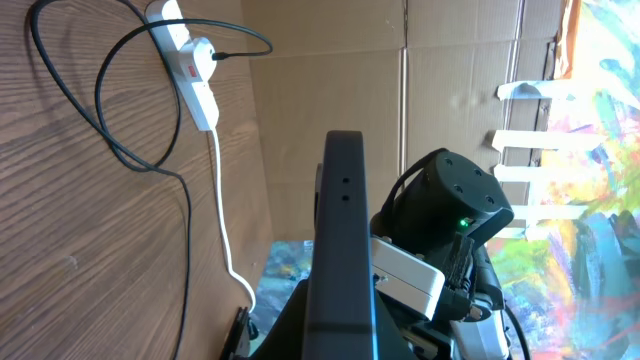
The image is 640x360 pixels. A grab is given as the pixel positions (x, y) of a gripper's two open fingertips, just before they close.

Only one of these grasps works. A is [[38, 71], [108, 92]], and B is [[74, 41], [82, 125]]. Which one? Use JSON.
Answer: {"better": "A", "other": "slips"}

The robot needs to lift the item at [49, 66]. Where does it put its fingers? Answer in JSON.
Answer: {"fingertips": [[106, 21], [124, 47]]}

